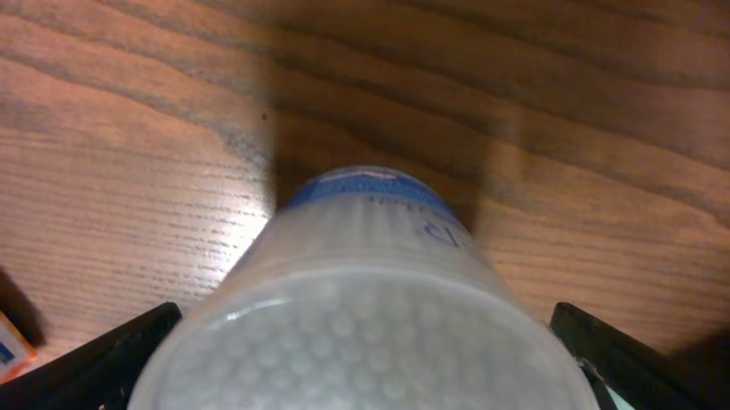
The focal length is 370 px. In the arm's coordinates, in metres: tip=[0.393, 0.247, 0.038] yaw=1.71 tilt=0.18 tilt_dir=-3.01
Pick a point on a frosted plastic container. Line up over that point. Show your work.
Frosted plastic container: pixel (363, 317)
Spot straight below the gripper: (361, 264)
Error right in the image ~ 0.001 m
Error up in the image ~ 0.027 m, after correcting for the viewing angle (in raw pixels, the point is below the landing spot)
Image right, in the arm's axes = (cos(yaw), sin(yaw)) = (cos(1.71), sin(1.71)) = (-0.139, 0.990)
Image up, in the arm's axes = (-sin(yaw), cos(yaw)) = (-0.990, -0.139)
Move = error right * image right + error up * image up = 0.001 * (-0.139, 0.990) + 0.027 * (-0.990, -0.139) = (-0.027, -0.003) m
Target = tip + move = (0.393, 0.247) + (-0.027, -0.003) = (0.366, 0.244) m
Distance to move = sqrt((-0.027)**2 + (-0.003)**2) = 0.027 m
Lined up before moving (within 0.02 m)? 0.027 >= 0.02, so no
